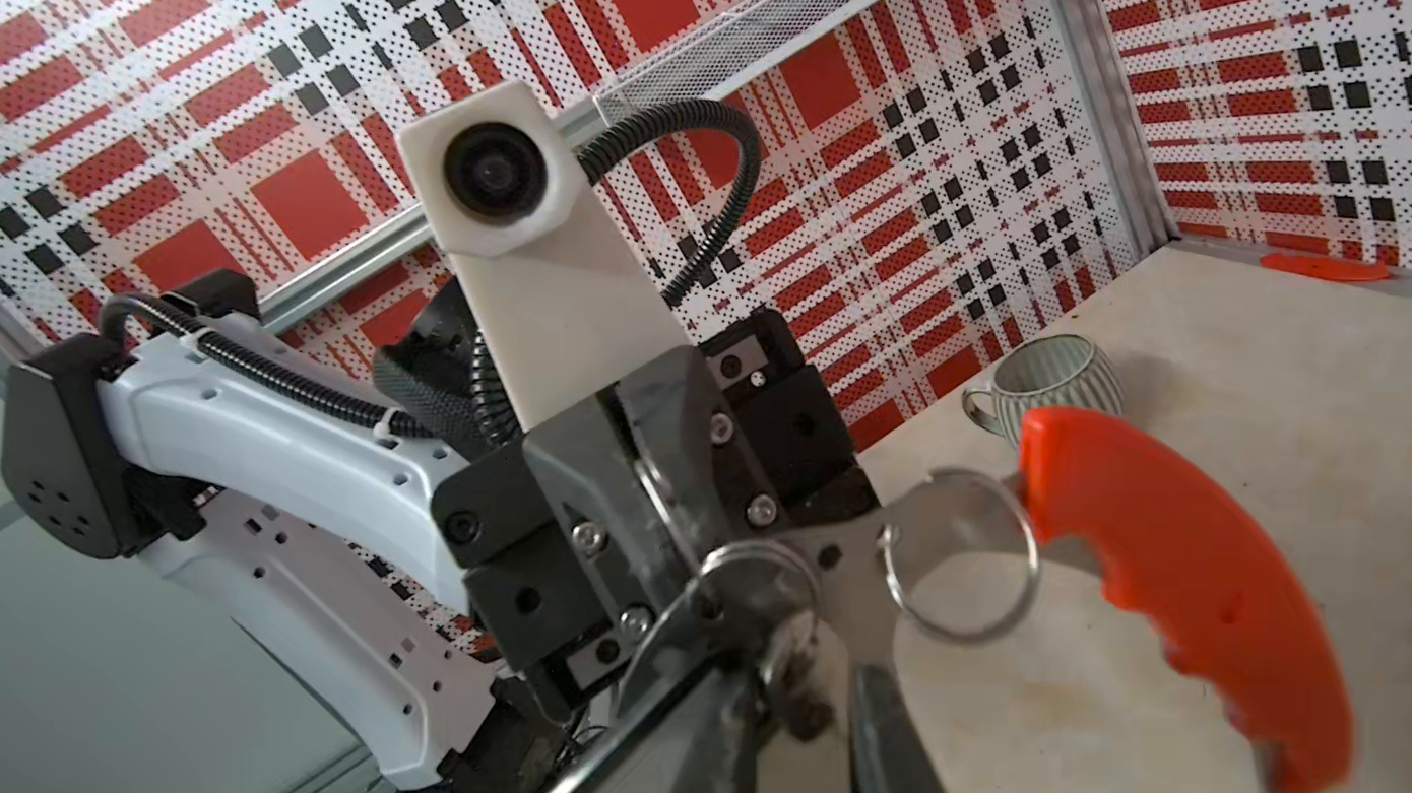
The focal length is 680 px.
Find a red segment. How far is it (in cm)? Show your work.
Location: (310, 206)
Edges: (280, 227), (341, 182)
Size in the image = √((341 - 280)² + (227 - 182)²) = 76 px
True size ≈ 6.7 cm
Distance = focal length · true size / size in the image = 680 · 6.7 / 76 = 59.9 cm
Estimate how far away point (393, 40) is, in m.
0.611
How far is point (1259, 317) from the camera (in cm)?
60.3
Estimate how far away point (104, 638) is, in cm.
69.1
